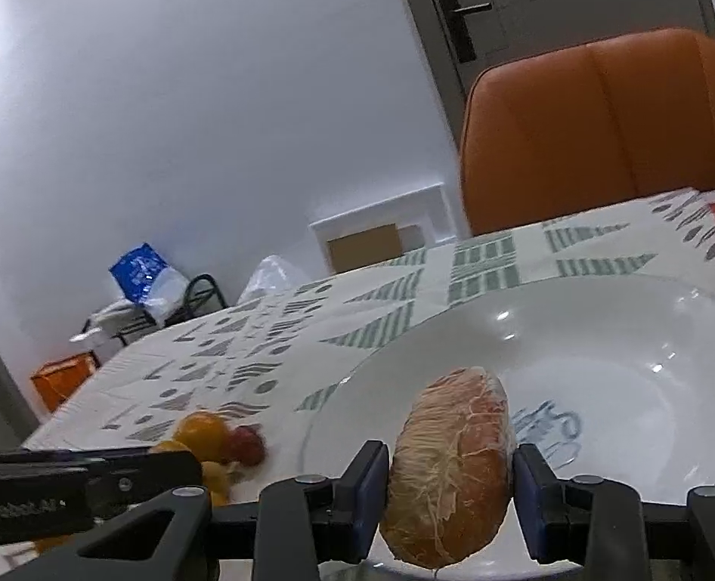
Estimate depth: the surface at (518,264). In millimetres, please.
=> 443 millimetres
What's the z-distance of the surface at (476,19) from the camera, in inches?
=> 60.5 inches
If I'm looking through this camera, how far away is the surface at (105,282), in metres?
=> 2.291 metres
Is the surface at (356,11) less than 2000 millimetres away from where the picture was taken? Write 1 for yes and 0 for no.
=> 1
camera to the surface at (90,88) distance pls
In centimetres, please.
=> 193.7 centimetres
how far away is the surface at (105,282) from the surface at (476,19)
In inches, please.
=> 70.8 inches
